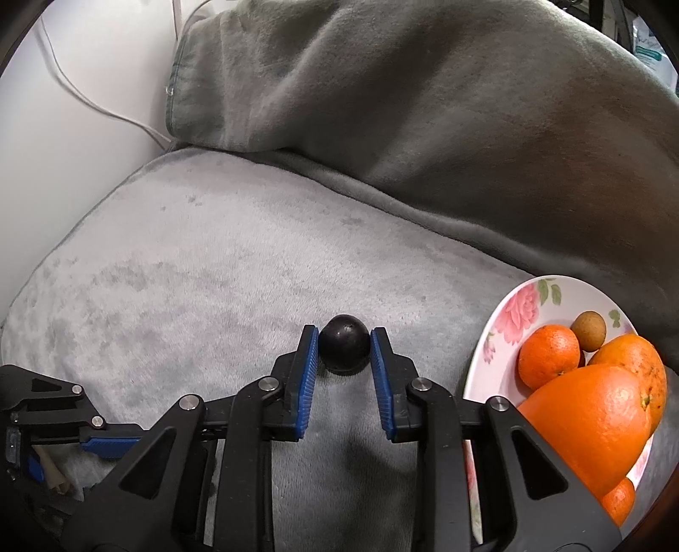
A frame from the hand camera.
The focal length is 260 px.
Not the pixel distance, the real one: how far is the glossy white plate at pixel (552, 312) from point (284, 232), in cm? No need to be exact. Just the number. 19
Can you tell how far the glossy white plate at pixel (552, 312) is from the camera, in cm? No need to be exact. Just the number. 12
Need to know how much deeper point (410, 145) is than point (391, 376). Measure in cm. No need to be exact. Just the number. 9
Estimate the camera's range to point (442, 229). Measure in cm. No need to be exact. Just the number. 19
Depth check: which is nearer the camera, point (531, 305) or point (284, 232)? point (531, 305)
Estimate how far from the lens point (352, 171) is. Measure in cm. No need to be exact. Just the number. 23
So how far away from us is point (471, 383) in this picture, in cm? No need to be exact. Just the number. 9
